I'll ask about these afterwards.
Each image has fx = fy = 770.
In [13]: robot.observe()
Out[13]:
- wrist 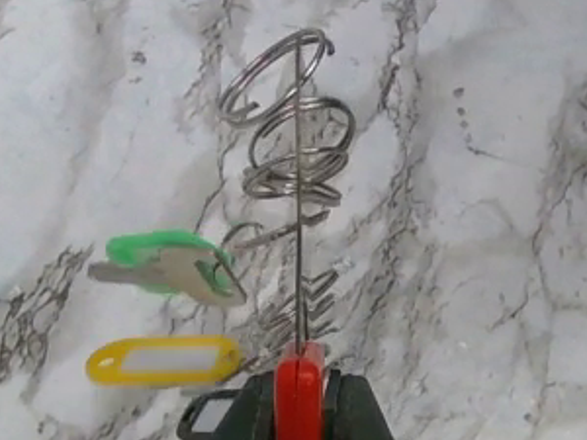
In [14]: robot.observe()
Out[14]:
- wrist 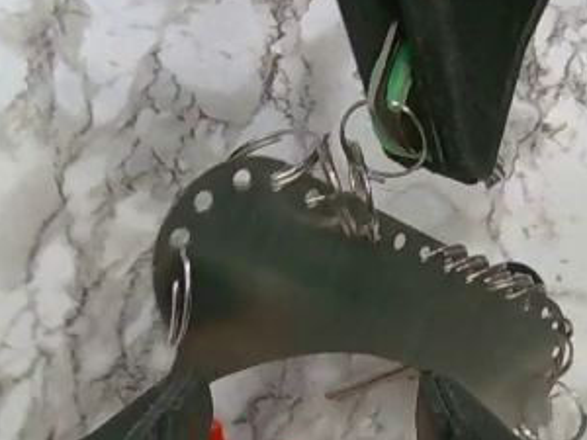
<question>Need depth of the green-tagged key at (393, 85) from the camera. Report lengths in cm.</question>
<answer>15.1 centimetres</answer>
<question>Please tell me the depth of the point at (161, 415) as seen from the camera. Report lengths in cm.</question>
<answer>12.0 centimetres</answer>
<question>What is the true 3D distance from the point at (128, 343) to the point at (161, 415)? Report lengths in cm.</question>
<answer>13.5 centimetres</answer>
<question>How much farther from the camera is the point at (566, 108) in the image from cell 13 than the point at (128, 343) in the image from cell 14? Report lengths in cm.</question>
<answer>17.5 centimetres</answer>
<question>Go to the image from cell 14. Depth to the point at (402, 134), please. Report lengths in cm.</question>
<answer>15.4 centimetres</answer>
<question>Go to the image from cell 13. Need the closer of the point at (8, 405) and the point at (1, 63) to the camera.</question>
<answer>the point at (8, 405)</answer>
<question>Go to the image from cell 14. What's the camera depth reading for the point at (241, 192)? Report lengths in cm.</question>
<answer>14.9 centimetres</answer>
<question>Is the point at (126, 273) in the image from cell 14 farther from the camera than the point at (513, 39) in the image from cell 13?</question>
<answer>no</answer>
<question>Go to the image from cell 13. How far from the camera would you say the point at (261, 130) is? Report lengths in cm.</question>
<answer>38.6 centimetres</answer>
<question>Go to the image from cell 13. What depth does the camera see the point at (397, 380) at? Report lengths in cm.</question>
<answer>35.2 centimetres</answer>
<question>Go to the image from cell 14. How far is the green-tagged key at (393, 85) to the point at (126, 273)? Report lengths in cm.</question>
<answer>14.6 centimetres</answer>
